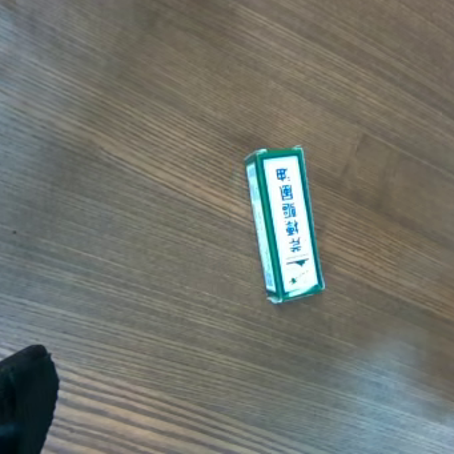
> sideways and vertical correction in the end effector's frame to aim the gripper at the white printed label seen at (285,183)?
0.8 cm right and 2.9 cm down
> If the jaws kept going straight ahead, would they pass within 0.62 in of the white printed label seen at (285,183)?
no
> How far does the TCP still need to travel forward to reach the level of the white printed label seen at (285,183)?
about 18.3 cm
